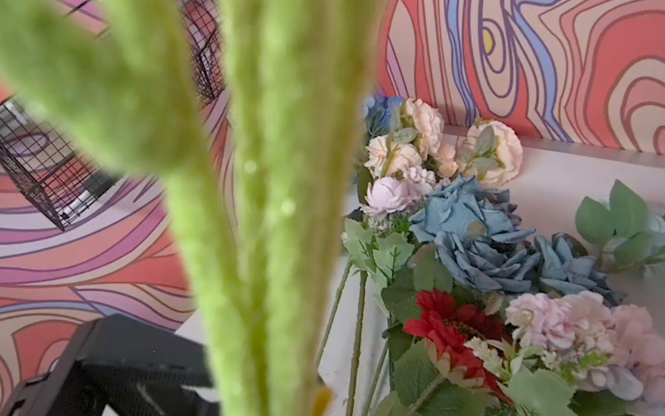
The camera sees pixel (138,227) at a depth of 66.4 centimetres.
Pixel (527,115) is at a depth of 67.0 centimetres.
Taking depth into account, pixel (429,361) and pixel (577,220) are 20.3 centimetres apart.
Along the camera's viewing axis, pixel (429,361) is 39.2 centimetres out.
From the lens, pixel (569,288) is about 36.1 centimetres away.
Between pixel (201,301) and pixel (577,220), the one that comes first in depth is pixel (201,301).
